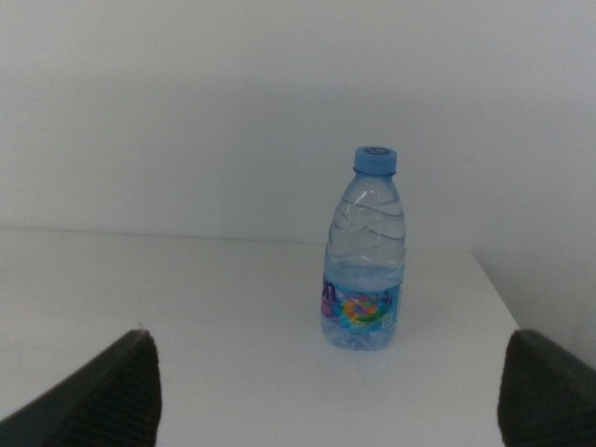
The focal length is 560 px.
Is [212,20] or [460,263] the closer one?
[212,20]

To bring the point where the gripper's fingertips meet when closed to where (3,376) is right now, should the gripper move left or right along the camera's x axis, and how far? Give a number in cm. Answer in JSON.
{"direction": "left", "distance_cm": 22.5}

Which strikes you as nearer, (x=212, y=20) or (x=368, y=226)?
(x=368, y=226)

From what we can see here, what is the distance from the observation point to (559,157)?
623mm

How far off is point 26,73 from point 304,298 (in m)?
0.368

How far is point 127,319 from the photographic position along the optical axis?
19.72 inches

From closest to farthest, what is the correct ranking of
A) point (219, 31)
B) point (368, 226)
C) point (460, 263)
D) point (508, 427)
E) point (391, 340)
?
1. point (508, 427)
2. point (368, 226)
3. point (391, 340)
4. point (219, 31)
5. point (460, 263)

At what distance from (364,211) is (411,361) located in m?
0.138

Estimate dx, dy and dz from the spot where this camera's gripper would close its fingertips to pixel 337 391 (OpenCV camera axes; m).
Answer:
(0.022, 0.097, 0.311)

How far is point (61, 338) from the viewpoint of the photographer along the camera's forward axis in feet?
1.534

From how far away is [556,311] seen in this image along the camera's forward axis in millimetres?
704

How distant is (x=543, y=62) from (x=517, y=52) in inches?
1.19

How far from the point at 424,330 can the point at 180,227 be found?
30.6 cm

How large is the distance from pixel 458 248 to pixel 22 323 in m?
0.469

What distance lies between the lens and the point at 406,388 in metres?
0.438

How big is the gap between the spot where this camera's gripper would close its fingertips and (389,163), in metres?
0.316

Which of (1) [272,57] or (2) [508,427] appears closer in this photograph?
(2) [508,427]

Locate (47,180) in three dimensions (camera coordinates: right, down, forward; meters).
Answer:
(-0.280, -0.048, 0.633)

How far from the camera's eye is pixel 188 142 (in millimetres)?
616

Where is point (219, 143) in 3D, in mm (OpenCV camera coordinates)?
(-87, -88, 617)

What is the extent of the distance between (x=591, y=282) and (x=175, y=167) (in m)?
0.508

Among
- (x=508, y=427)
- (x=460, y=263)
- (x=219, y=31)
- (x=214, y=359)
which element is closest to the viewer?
(x=508, y=427)

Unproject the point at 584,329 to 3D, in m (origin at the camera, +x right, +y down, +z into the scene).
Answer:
(0.349, 0.129, 0.686)

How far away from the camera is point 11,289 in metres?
0.528

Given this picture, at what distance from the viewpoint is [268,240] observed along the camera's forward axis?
666mm

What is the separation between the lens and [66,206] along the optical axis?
64.6 centimetres

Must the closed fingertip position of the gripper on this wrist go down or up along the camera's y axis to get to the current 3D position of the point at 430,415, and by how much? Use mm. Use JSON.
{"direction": "down", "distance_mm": 109}
